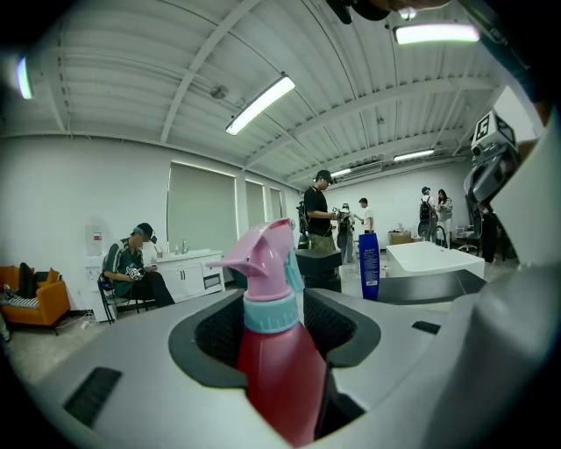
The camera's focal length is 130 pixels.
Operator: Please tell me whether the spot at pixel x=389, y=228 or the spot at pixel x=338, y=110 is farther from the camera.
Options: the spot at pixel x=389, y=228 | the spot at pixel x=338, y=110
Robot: the spot at pixel x=389, y=228
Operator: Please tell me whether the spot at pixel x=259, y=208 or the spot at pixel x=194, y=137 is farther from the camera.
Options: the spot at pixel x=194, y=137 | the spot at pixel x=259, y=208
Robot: the spot at pixel x=259, y=208
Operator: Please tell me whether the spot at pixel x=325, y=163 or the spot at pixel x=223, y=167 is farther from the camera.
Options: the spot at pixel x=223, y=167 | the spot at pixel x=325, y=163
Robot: the spot at pixel x=325, y=163
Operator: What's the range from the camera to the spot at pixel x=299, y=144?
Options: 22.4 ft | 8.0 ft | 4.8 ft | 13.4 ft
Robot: 8.0 ft
